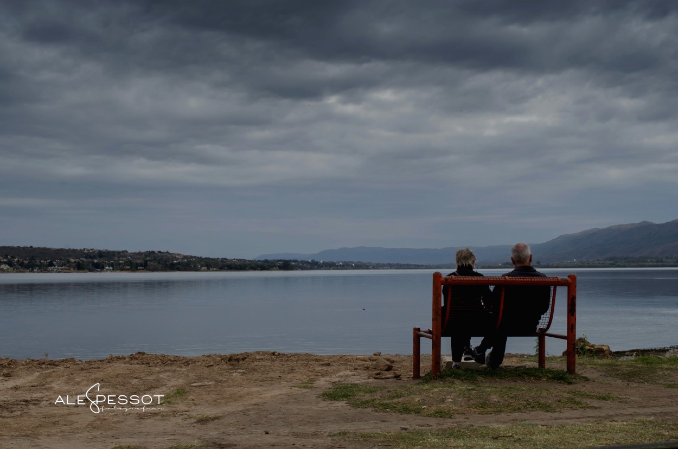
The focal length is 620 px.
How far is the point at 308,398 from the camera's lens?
30.1 ft

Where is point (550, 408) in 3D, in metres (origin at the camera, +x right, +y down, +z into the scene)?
(2.70, 2.35, 7.93)

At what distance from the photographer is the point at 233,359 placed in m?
13.9

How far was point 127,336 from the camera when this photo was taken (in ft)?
110

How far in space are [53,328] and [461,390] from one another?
33558 mm

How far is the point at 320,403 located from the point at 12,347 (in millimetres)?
24095

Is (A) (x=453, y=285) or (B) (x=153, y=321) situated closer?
(A) (x=453, y=285)

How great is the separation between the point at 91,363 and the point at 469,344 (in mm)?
8339

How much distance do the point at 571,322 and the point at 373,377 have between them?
3.52 meters

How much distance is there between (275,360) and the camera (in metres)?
13.9

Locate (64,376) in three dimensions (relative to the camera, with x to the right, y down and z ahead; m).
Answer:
(-5.00, 2.77, 11.31)

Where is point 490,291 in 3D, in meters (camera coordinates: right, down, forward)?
(2.41, 1.07, 9.93)

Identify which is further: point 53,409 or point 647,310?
point 647,310

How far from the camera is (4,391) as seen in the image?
10297 mm

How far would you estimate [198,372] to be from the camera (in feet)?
38.5

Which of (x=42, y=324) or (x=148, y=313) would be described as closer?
(x=42, y=324)

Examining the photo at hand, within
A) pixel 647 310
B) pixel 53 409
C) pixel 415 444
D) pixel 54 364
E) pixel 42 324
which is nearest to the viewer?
pixel 415 444

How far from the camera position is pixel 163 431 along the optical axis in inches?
291

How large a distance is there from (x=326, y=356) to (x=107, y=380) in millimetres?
5608

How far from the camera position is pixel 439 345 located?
32.4ft

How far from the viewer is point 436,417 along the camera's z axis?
7.58 m

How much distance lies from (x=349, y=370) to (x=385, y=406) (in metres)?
4.01

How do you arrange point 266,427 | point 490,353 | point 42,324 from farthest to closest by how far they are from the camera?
1. point 42,324
2. point 490,353
3. point 266,427
